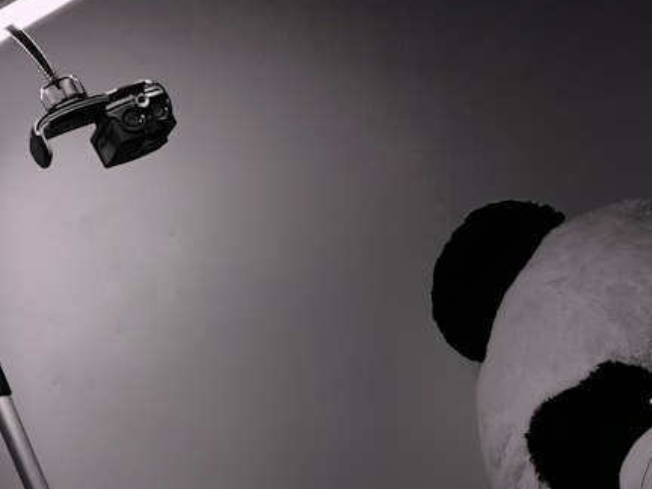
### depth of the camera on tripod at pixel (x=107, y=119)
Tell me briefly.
The camera on tripod at pixel (x=107, y=119) lies at roughly 137.8 cm from the camera.

